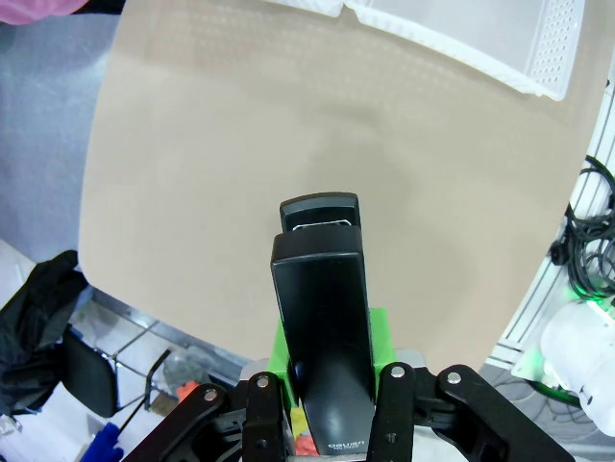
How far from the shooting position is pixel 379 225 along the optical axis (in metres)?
0.376

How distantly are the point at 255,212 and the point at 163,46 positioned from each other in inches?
9.05

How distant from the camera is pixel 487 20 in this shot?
0.286 meters

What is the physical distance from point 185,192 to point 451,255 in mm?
317

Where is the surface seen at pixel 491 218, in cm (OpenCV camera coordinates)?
(20.4, -2.0, 35.3)

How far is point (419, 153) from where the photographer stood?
0.346 meters

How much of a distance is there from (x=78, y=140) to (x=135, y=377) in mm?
1334

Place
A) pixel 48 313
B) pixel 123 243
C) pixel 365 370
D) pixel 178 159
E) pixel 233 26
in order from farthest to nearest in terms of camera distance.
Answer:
1. pixel 48 313
2. pixel 123 243
3. pixel 178 159
4. pixel 233 26
5. pixel 365 370

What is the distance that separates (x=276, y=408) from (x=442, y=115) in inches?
13.05

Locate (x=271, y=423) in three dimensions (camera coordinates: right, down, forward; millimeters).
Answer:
(-10, 50, 85)

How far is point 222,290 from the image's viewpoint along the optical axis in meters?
0.428

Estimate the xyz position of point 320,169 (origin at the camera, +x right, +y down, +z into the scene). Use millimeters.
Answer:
(12, -71, 366)

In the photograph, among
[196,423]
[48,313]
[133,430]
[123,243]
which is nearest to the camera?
[196,423]

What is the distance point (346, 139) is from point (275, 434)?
31.6cm

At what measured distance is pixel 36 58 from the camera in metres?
1.287

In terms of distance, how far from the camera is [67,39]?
1.239m

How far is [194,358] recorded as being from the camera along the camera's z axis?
1.498 meters

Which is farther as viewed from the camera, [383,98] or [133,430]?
[133,430]

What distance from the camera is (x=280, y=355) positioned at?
119 mm

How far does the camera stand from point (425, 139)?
0.340 metres

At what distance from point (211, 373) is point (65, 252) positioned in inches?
36.97

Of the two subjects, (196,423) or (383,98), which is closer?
(196,423)

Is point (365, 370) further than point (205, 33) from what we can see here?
No
